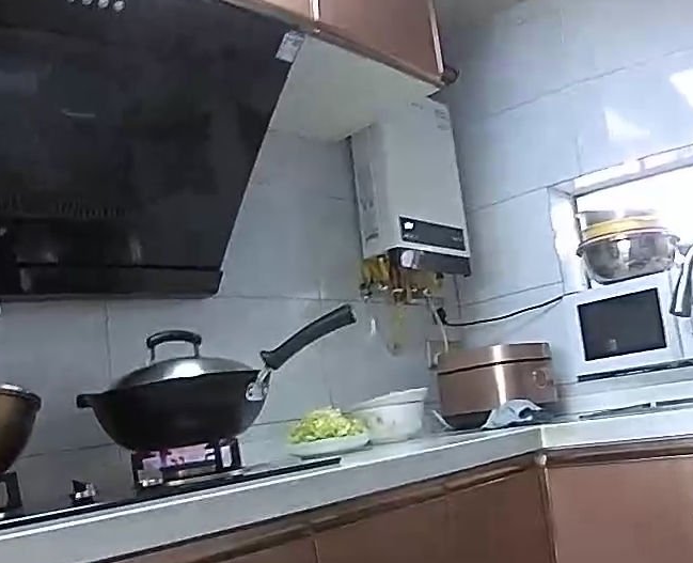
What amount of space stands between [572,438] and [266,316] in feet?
2.538

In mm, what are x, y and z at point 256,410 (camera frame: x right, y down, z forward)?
(-151, 208, 1068)

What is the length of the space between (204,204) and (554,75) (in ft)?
3.930

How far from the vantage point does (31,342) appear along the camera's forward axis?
117.4 cm

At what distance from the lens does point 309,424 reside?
4.334ft

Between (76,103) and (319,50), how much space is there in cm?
55.5

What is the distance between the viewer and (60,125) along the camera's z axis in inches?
38.53

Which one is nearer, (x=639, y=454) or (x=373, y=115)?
(x=639, y=454)

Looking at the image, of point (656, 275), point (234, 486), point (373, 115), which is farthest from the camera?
point (373, 115)

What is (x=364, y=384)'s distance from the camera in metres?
1.733

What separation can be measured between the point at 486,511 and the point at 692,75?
133.7 centimetres

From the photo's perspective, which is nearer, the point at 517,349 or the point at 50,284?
the point at 50,284

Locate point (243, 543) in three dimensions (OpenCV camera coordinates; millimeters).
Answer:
(-133, 308, 748)

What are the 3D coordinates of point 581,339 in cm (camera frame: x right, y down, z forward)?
(65.4, 15.2, 175.3)

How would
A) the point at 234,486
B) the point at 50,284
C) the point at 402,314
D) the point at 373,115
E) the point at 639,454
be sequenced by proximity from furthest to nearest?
1. the point at 402,314
2. the point at 373,115
3. the point at 50,284
4. the point at 639,454
5. the point at 234,486

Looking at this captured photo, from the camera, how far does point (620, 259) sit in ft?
5.482

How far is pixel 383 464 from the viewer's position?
0.931 m

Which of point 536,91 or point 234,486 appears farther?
point 536,91

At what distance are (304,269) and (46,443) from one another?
79.9cm

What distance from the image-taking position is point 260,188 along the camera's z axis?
1.670m

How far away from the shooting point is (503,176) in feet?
6.610

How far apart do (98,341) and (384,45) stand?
88.2 cm

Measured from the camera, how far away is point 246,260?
158.2 cm
